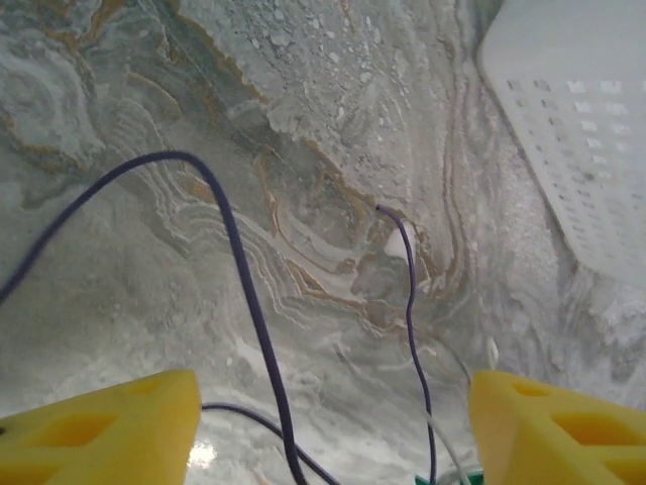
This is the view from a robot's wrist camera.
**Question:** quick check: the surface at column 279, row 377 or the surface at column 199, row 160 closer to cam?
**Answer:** the surface at column 199, row 160

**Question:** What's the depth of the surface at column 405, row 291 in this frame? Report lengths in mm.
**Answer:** 182 mm

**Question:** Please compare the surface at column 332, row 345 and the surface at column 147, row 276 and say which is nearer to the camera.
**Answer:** the surface at column 147, row 276

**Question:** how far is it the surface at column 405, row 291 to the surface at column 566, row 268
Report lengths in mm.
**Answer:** 178 mm

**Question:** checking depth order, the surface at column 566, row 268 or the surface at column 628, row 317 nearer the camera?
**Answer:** the surface at column 566, row 268

